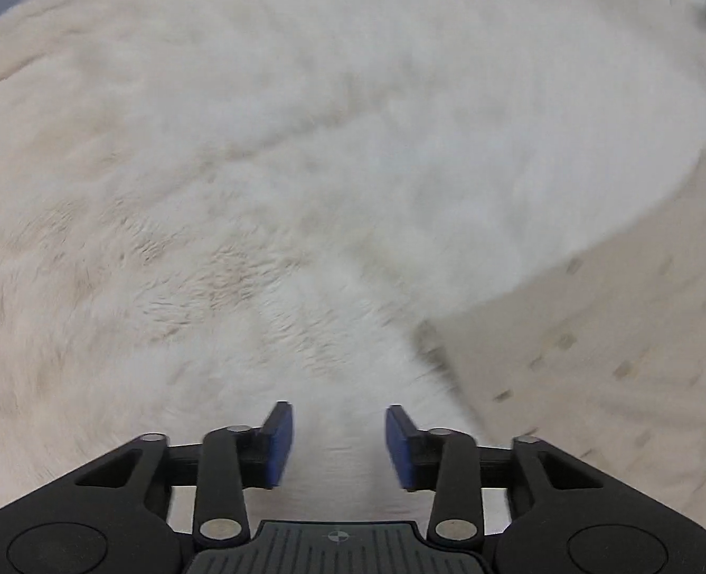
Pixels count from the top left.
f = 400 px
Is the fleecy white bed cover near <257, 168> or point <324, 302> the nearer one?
point <324, 302>
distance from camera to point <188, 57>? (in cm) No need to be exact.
about 27 centimetres
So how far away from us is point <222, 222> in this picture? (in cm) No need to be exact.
about 18 centimetres
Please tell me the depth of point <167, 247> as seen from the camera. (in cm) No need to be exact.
about 17 centimetres
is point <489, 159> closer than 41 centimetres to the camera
yes
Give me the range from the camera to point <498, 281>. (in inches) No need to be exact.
about 7 inches
